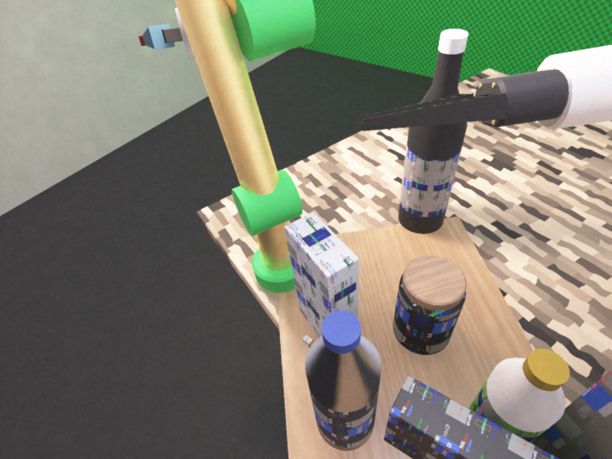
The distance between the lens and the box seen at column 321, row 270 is 376 mm.
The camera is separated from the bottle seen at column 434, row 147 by 508 mm.
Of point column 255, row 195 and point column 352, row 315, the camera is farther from point column 255, row 195.
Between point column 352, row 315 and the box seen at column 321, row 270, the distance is 87 mm.
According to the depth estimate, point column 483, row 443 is 334 mm from the camera.
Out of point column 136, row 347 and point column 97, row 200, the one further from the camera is point column 97, row 200.
